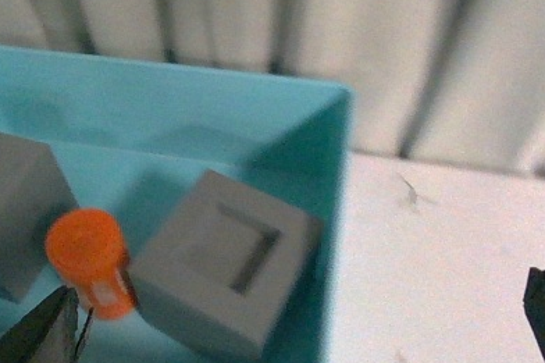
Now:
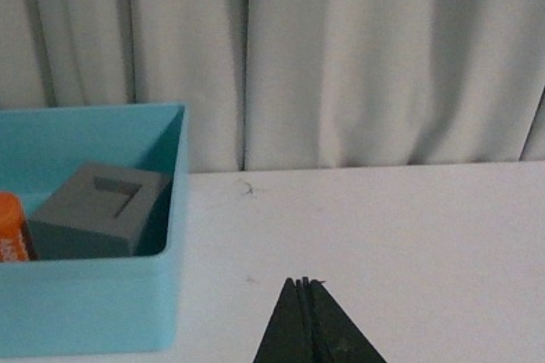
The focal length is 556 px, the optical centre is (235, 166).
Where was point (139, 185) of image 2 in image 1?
[280, 232]
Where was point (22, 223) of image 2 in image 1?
[122, 262]
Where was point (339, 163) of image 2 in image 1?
[538, 170]
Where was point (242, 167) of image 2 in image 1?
[402, 154]
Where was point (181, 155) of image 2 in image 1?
[343, 199]
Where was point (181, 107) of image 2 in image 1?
[344, 92]
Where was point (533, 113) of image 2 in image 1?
out of view
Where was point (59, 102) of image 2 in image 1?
[177, 47]
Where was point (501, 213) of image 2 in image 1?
out of view
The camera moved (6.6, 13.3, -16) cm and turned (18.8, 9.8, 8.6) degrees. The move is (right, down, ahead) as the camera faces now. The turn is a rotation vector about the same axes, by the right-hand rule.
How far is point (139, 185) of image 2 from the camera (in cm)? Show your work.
In image 1: (280, 232)
Lens distortion: small
Corrected for the turn = (280, 232) rotated by (-18.8, -9.8, -8.6) degrees = (209, 431)
Disparity in y = 431 − 185 = 246 px
Pixels from centre = 431 − 166 = 265 px
Depth = (focal length × move down − pixels from centre × move ahead) ÷ disparity = (556 × 13.3 − 265 × (-16)) ÷ 246 = (7394.8 − (-4240)) ÷ 246 = 11634.8 ÷ 246 = 47.3 cm
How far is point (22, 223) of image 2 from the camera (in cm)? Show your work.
In image 1: (122, 262)
Lens distortion: small
Corrected for the turn = (122, 262) rotated by (-18.8, -9.8, -8.6) degrees = (30, 508)
Disparity in y = 508 − 223 = 285 px
Pixels from centre = 508 − 166 = 342 px
Depth = (focal length × move down − pixels from centre × move ahead) ÷ disparity = (556 × 13.3 − 342 × (-16)) ÷ 285 = (7394.8 − (-5472)) ÷ 285 = 12866.8 ÷ 285 = 45.1 cm
